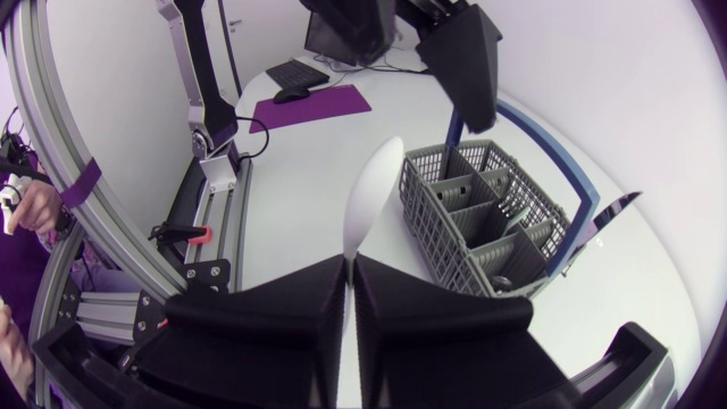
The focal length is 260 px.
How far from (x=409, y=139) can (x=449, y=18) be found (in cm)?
46.9

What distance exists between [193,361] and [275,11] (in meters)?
2.626

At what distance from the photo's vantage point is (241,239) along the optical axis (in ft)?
1.244

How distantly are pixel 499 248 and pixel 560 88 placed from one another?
0.695 meters

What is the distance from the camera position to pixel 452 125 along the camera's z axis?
325 millimetres

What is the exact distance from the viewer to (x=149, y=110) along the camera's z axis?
4.253 feet

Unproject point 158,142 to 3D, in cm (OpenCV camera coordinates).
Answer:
(-135.6, -34.1, 140.6)

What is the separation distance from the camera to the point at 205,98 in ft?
1.065

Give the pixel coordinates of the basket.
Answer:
(489,227)

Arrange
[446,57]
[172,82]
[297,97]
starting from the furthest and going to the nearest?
1. [172,82]
2. [297,97]
3. [446,57]

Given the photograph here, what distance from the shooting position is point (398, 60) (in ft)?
3.789

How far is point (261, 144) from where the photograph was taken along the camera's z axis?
1.994ft

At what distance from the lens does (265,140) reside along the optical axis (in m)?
0.626

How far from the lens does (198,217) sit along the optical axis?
1.247ft

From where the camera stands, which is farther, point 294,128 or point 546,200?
point 294,128

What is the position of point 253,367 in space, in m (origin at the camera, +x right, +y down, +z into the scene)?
(-0.018, 0.031, 0.036)

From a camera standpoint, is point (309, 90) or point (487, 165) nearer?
point (487, 165)

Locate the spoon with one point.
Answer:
(369, 199)

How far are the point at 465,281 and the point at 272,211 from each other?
33.1cm
